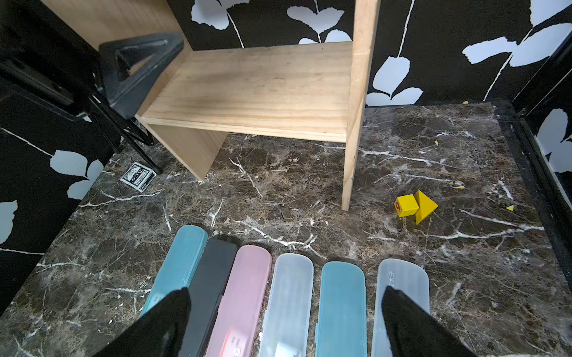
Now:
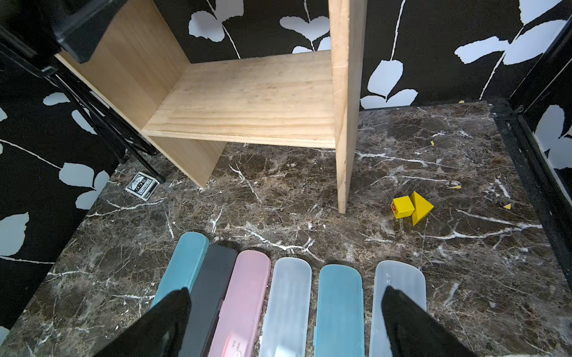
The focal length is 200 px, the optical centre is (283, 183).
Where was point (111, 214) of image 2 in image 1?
[105, 204]
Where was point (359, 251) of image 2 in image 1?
[362, 249]
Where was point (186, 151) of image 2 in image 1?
[185, 142]
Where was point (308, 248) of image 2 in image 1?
[310, 244]
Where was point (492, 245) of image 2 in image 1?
[495, 245]
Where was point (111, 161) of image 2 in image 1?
[105, 150]
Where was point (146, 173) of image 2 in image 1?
[142, 163]
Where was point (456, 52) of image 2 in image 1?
[464, 51]
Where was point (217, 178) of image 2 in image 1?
[217, 171]
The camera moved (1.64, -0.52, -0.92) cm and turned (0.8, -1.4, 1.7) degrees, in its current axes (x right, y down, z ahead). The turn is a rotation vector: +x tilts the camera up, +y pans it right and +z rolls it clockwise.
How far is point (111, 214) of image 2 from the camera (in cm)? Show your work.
Same point in image 1: (105, 204)
Lens distortion: small
Without the rotation = (105, 204) rotated by (-0.8, 1.4, -1.7) degrees = (114, 211)
Parallax in x = 114 - 111 = 3 px, too small to triangulate
Depth by eye ≈ 60.5 cm
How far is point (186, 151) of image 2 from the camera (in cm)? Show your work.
Same point in image 1: (185, 142)
Lens distortion: small
Without the rotation = (185, 142) rotated by (-0.8, 1.4, -1.7) degrees = (190, 148)
Parallax in x = 190 - 186 = 4 px, too small to triangulate
Depth by eye ≈ 49.0 cm
